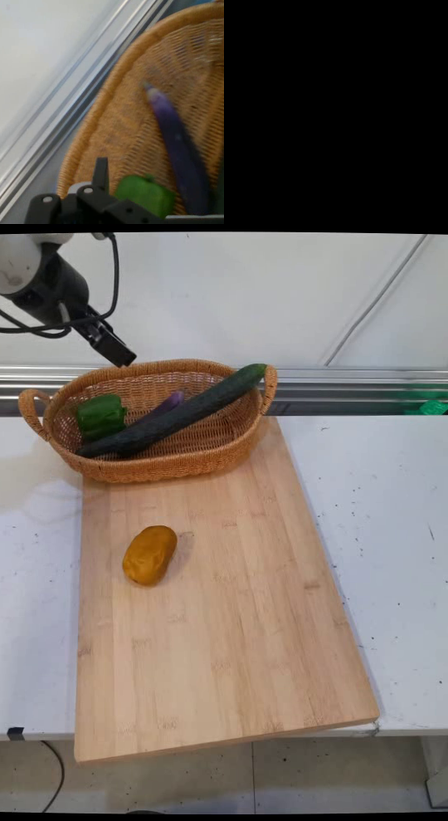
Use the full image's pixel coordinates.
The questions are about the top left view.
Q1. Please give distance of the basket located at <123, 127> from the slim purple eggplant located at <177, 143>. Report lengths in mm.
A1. About 78 millimetres, straight-line.

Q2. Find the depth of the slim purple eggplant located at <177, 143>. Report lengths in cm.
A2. Maybe 38.2 centimetres.

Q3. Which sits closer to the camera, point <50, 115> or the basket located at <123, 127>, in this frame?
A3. The basket located at <123, 127> is in front.

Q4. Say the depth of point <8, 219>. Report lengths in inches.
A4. The depth is 20.2 inches.

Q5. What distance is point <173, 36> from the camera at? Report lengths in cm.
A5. Close to 41.1 centimetres.

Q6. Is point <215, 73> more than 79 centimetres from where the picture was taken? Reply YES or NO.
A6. NO.

